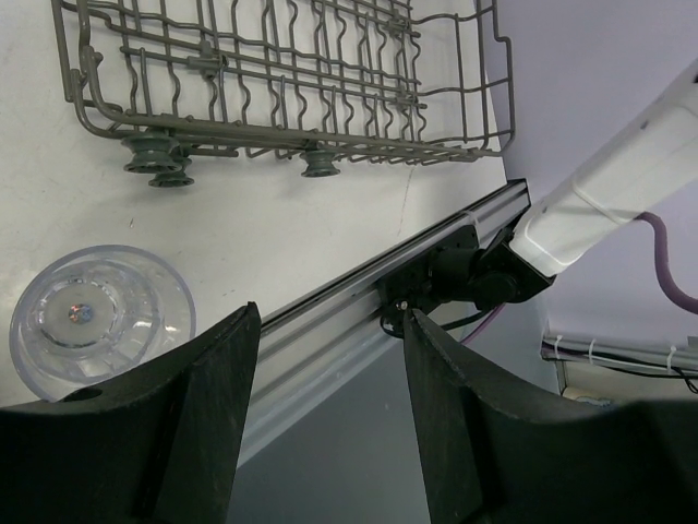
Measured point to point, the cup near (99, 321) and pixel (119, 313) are 1.3 centimetres apart.
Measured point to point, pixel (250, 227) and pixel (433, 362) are 28.8 centimetres apart.
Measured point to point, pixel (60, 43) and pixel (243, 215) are 16.5 centimetres apart.
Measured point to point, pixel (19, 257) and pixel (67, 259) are 2.5 centimetres apart.
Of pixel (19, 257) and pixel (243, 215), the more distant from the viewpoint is pixel (243, 215).
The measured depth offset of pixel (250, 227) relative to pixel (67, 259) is 9.0 centimetres.
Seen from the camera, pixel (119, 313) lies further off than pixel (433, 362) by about 19.5 centimetres.
